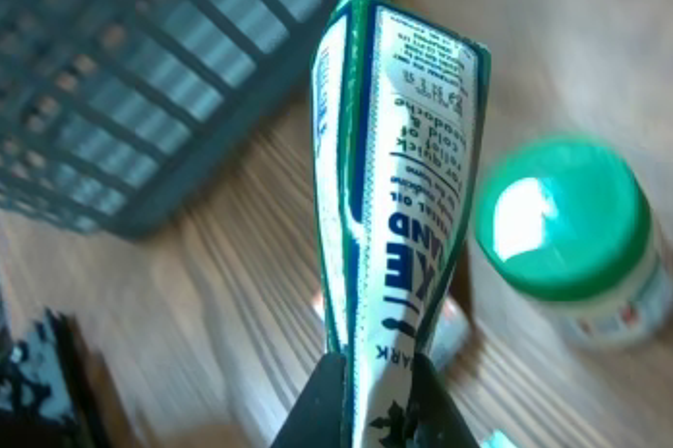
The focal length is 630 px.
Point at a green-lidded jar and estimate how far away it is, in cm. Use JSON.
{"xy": [569, 238], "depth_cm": 23.2}
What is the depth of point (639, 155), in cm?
32.7
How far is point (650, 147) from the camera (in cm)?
32.6
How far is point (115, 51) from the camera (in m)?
0.412
